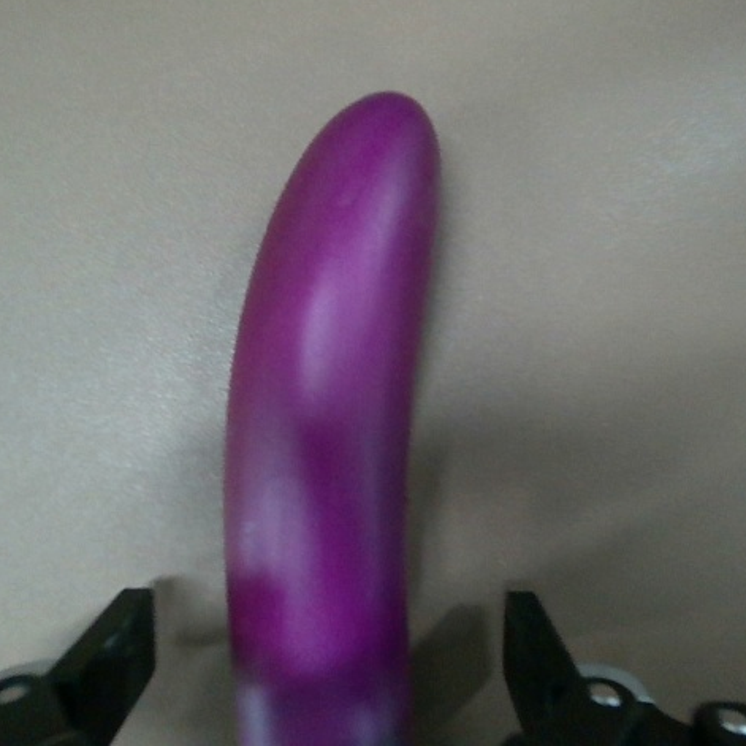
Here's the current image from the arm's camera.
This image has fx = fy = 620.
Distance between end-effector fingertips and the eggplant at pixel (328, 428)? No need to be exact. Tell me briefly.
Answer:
About 6 centimeters from the eggplant at pixel (328, 428).
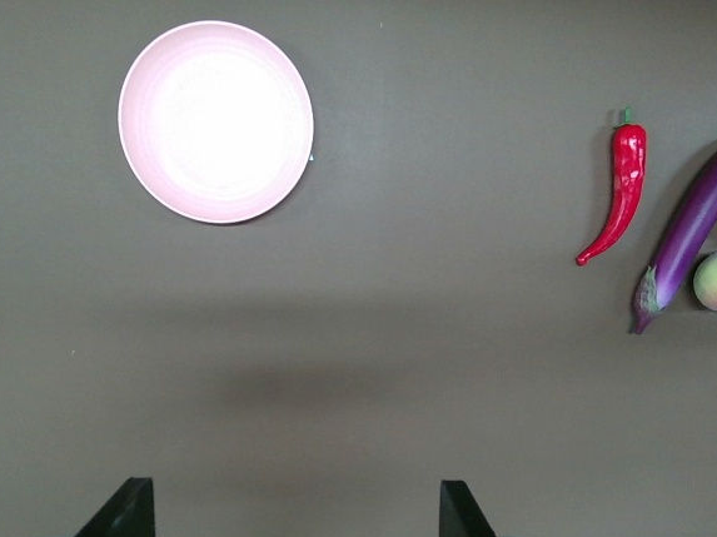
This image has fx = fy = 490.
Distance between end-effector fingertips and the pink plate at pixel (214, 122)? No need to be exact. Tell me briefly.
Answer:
About 44 centimeters from the pink plate.
